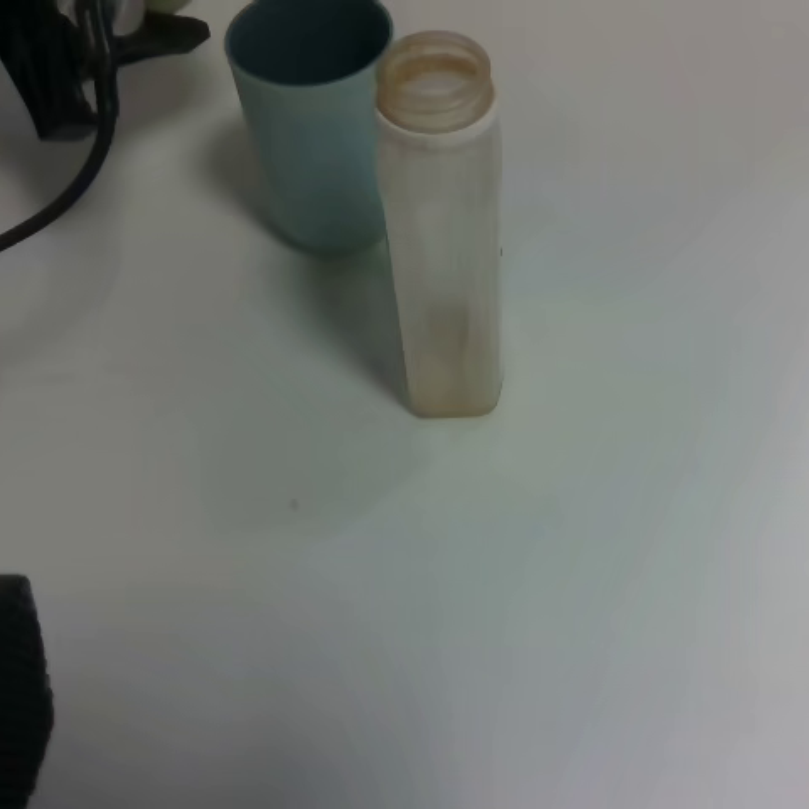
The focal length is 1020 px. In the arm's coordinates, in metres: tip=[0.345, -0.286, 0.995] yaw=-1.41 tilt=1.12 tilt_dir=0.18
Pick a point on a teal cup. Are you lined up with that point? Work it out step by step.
Teal cup: pixel (309, 118)
Spot straight below the gripper: below the image
Gap right in the image ≈ -0.054 m
Gap up in the image ≈ 0.298 m
Image right, in the arm's axes = (cos(yaw), sin(yaw)) = (cos(-1.41), sin(-1.41)) = (0.160, -0.987)
Image up, in the arm's axes = (-sin(yaw), cos(yaw)) = (0.987, 0.160)
Move = gap right × image right + gap up × image up = -0.054 × (0.160, -0.987) + 0.298 × (0.987, 0.160) = (0.285, 0.101) m
New position = tip + move = (0.345, -0.286) + (0.285, 0.101) = (0.630, -0.185) m
Distance to move = √(0.285² + 0.101²) = 0.302 m
Lined up (within 0.02 m)? 0.302 ≥ 0.02, so no
